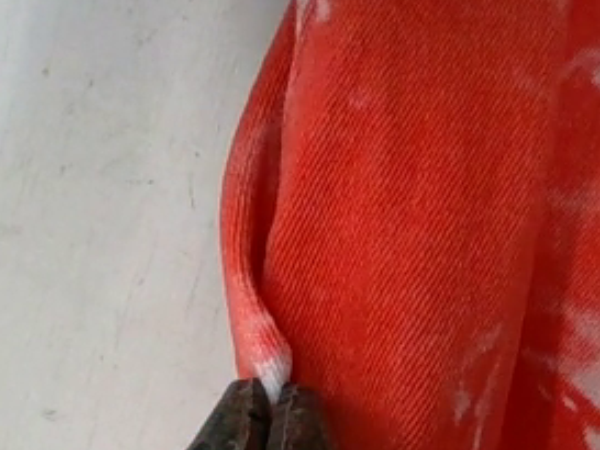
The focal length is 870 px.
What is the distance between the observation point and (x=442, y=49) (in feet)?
0.50

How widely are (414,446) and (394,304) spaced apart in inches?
0.94

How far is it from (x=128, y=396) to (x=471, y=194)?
14.9cm

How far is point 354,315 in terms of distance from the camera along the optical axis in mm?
144

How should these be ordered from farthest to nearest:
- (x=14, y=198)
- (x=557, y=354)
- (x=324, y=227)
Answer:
(x=14, y=198) > (x=557, y=354) > (x=324, y=227)

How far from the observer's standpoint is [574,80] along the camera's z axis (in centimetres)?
19.1

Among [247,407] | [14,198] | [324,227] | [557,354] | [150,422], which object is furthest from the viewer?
[14,198]

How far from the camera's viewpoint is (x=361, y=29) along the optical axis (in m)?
0.15

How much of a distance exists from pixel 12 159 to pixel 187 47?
0.260ft

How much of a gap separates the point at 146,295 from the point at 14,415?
0.07 m

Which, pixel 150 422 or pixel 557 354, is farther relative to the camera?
pixel 150 422

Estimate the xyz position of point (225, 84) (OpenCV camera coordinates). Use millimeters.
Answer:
(-21, -40, 254)

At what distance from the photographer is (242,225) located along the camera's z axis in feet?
0.51

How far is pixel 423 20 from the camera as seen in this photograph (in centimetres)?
15.5

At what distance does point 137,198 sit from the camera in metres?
0.27

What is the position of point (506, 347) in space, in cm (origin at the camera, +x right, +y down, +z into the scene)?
(3.7, 2.2, 15.5)

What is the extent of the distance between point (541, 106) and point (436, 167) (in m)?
0.03

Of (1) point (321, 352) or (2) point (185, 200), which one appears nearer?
(1) point (321, 352)

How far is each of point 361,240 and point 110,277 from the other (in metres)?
0.14

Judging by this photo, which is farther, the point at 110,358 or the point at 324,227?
the point at 110,358

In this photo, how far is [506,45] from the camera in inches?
6.15

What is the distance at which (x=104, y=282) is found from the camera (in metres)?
0.27

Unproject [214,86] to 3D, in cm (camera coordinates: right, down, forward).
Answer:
(-2.5, -4.0, 25.6)
